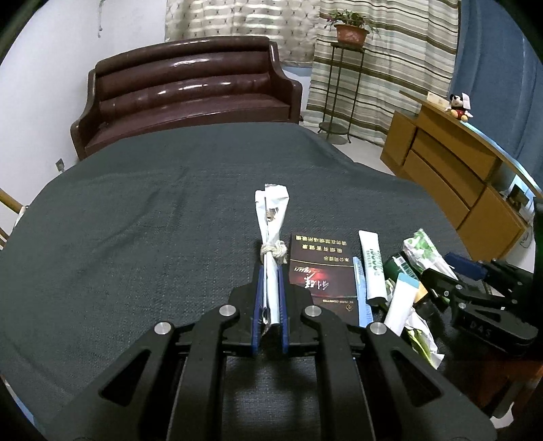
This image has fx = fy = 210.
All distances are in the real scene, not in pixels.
- Please give distance of pixel (400,73) from pixel (393,66).
- 0.09 meters
- For this image, is the box at (322,267) less than 0.2 meters away from the camera? Return a boolean.
- true
- is the camera less than 0.9 meters away from the brown sofa at (189,97)
Return a boolean.
- false
- How far does pixel (393,66) lie from the point of view of this shot?
- 1.25 meters
- How far from the box at (322,267) is the brown sofa at (189,97)?
- 1.87 meters
- depth of pixel (400,73)
- 1.24 meters
- Depth reading at pixel (391,265)?
- 0.16 meters
- Of pixel (238,127) and pixel (361,112), which sits deeper in the scene?
- pixel (361,112)
